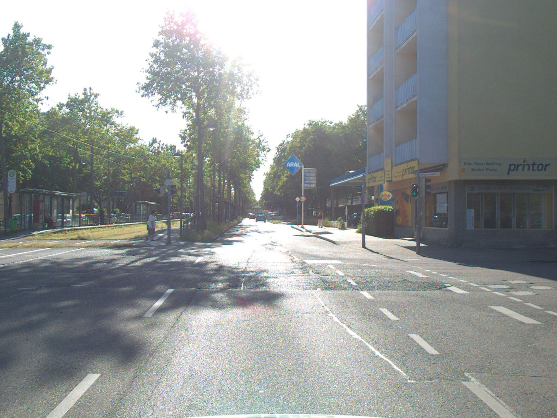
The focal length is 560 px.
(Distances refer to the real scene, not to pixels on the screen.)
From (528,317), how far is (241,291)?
487 centimetres

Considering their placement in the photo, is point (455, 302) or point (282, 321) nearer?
point (282, 321)

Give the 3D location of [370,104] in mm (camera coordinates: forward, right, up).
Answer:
(36679, 5973, 6461)

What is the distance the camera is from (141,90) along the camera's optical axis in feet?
112

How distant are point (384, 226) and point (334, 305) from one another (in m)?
28.2

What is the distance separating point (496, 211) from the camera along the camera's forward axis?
106 feet

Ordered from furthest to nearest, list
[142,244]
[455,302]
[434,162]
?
1. [434,162]
2. [142,244]
3. [455,302]

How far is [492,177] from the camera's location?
27.0m

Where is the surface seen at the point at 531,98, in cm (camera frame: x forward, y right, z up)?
(2620, 1161, 484)

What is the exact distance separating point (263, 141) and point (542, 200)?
4770 centimetres

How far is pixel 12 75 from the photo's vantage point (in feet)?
107

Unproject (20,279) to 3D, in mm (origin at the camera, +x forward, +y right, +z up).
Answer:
(11703, -5453, -1424)

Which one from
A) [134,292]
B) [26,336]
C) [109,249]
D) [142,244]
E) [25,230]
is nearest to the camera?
[26,336]

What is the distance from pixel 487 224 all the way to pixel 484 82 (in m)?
6.57

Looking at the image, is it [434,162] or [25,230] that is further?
[25,230]

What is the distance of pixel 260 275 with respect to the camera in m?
13.2

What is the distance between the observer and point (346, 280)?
12.5m

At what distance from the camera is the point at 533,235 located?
27406mm

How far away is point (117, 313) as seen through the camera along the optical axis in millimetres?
8148

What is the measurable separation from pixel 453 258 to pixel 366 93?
60.2ft

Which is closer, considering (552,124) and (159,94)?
(552,124)

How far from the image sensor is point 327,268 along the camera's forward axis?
1519 cm

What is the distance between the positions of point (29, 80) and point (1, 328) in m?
27.8
